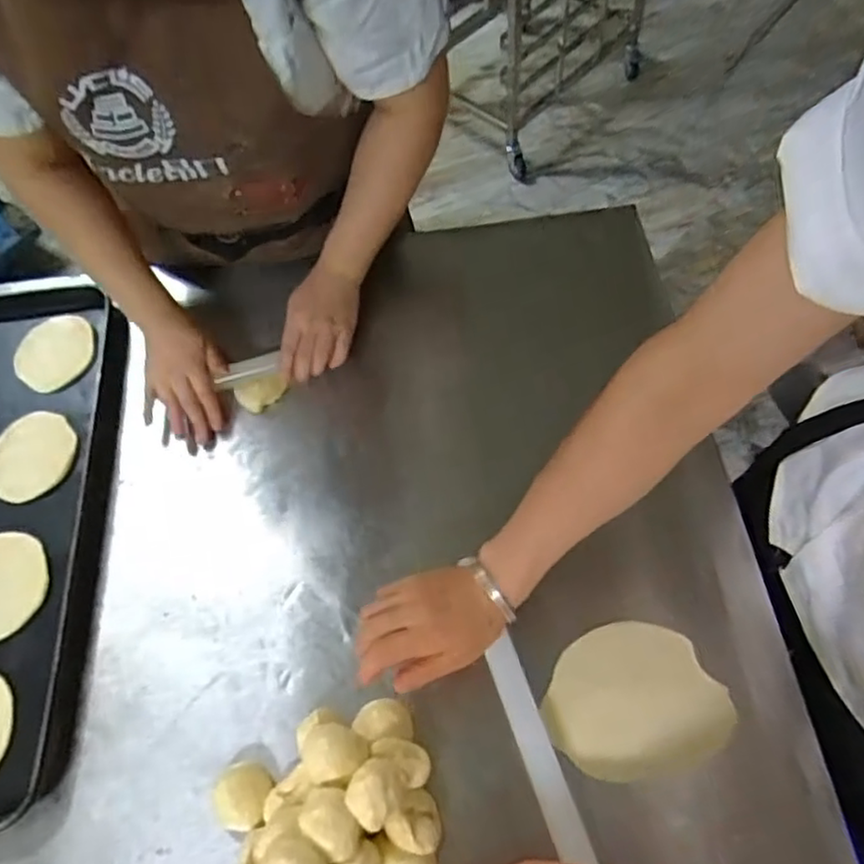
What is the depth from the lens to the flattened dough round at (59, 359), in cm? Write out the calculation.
Edges: (14, 354), (94, 354)
Actual size parallel to the image plane ≈ 9.9 cm
Size in pixels = 94 - 14 = 80 px
Focal length ≈ 660 px
Depth = focal length · actual size / size in pixels = 660 · 9.9 / 80 = 81.7 cm
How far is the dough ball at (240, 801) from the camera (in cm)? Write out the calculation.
Edges: (243, 761), (243, 833)
Actual size parallel to the image plane ≈ 6.2 cm
Size in pixels = 833 - 761 = 72 px
Depth = focal length · actual size / size in pixels = 660 · 6.2 / 72 = 56.8 cm
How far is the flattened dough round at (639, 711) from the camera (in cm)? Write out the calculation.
Edges: (540, 711), (737, 713)
Actual size parallel to the image plane ≈ 17.4 cm
Size in pixels = √((737 - 540)² + (713 - 711)²) = 197 px
Depth = focal length · actual size / size in pixels = 660 · 17.4 / 197 = 58.3 cm
